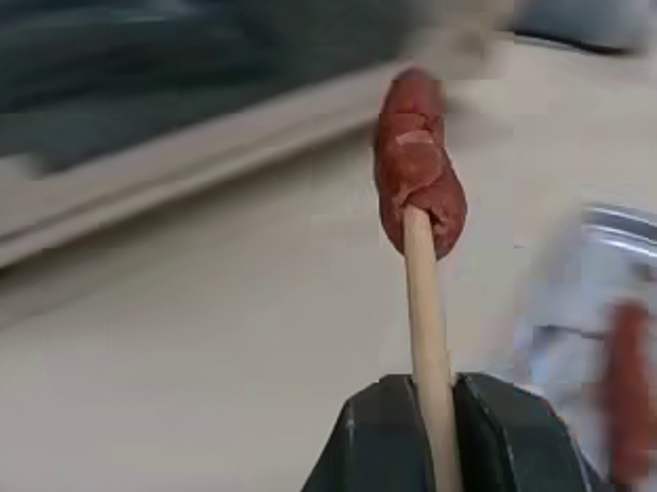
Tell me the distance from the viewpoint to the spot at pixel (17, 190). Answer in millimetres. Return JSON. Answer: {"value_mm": 331}
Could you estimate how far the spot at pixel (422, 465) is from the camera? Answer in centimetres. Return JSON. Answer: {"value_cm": 7.2}
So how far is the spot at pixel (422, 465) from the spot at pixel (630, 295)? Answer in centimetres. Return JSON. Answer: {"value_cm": 31.2}
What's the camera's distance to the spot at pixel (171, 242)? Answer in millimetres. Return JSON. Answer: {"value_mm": 369}
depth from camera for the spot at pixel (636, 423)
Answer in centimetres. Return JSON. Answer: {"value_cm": 28.7}
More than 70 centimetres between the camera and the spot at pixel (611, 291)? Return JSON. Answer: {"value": false}
